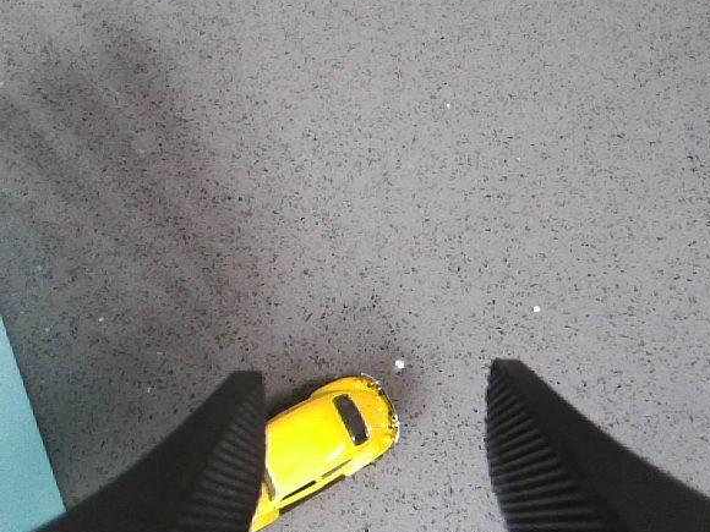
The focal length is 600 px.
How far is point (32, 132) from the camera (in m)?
0.414
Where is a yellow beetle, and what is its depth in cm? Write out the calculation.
Position in the image: (333, 434)
Opposite edges: (286, 411), (330, 482)
Size in the image = sqrt((330 - 286)^2 + (482 - 411)^2) = 84 px
Actual size ≈ 4.2 cm
Distance from the camera = focal length * actual size / size in the image = 600 * 4.2 / 84 = 30.0 cm
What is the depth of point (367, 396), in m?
0.320
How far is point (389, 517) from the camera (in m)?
0.336
